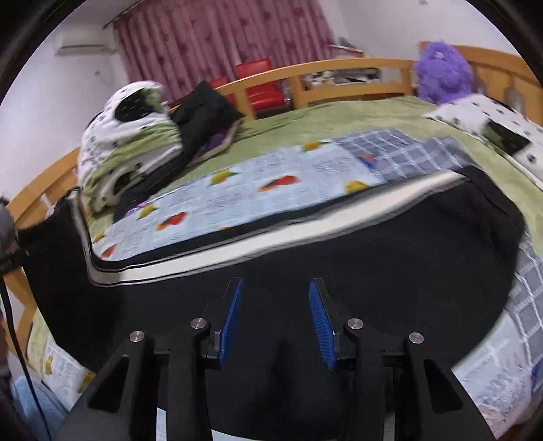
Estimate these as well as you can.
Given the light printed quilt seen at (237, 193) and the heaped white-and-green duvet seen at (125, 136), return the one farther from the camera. the heaped white-and-green duvet
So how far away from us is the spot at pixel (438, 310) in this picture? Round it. about 13 centimeters
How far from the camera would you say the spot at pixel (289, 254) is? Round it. about 25 centimeters
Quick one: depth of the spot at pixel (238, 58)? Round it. about 165 centimeters
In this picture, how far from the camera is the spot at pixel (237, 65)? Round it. about 167 centimeters
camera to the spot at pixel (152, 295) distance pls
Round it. about 27 centimeters
